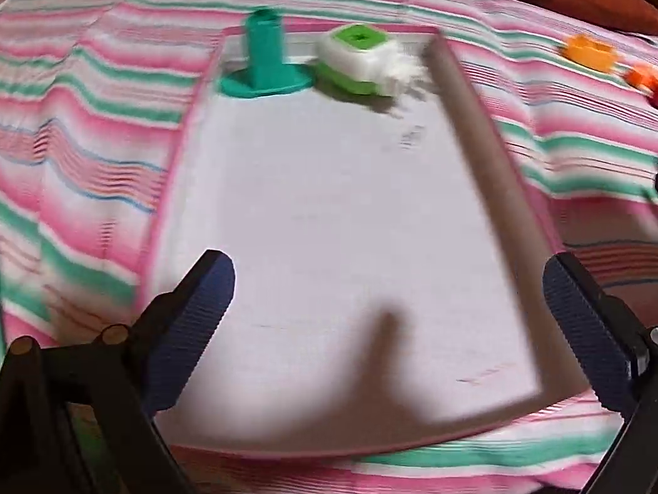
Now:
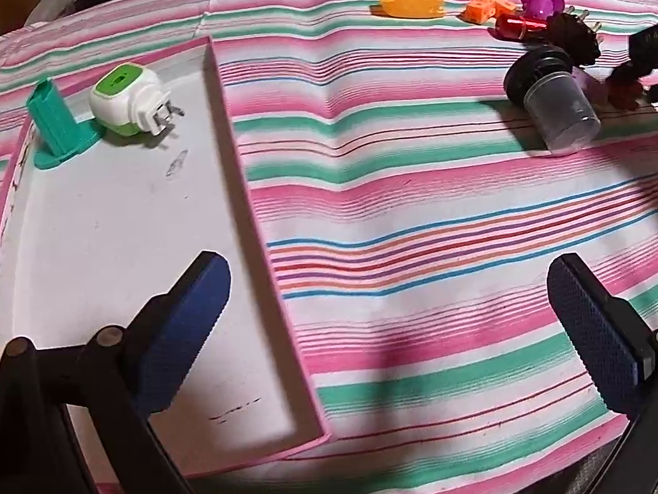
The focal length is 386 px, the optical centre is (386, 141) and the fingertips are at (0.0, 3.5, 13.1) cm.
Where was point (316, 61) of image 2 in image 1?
[518, 81]
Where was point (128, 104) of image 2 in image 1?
[373, 64]
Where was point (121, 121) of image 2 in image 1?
[360, 78]
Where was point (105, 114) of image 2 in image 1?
[343, 65]
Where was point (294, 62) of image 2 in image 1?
[501, 76]
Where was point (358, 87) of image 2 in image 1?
[563, 115]
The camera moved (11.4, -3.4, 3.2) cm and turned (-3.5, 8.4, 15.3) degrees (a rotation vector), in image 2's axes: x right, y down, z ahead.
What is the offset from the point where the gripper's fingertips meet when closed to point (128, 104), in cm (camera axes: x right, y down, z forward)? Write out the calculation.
In image 1: (373, 64)
Lens distortion: too large to triangulate
Depth by eye ≈ 21.4 cm
Right of the camera ≈ -17.2 cm
Down from the camera ≈ -2.5 cm
Offset = (right, down, depth) - fingertips = (-17.2, -2.5, 21.4) - (0.0, 3.5, 13.1) = (-17.2, -6.0, 8.3) cm
Between the fingers? no
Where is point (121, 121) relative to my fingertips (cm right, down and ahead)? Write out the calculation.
In image 1: (360, 78)
Lens distortion: too large to triangulate
Depth by eye ≈ 21.5 cm
Right of the camera ≈ -17.9 cm
Down from the camera ≈ -1.3 cm
Offset = (right, down, depth) - fingertips = (-17.9, -1.3, 21.5) - (0.0, 3.5, 13.1) = (-17.9, -4.8, 8.4) cm
Between the fingers? no
